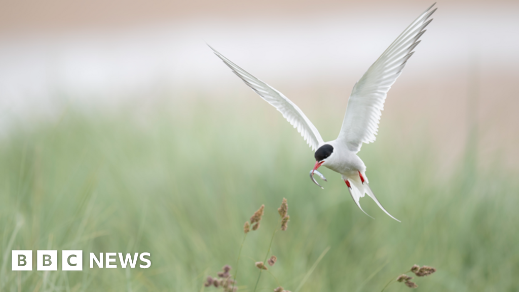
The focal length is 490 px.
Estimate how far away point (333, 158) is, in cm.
90.8
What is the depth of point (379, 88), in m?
0.936
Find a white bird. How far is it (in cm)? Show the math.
Pixel: (354, 115)
Endpoints: (310, 176), (435, 3)
Apparent size = √((435 − 310)² + (176 − 3)²) = 213 px
Real size ≈ 42.0 cm
Depth = focal length × real size / apparent size = 490 × 42.0 / 213 = 96.6 cm
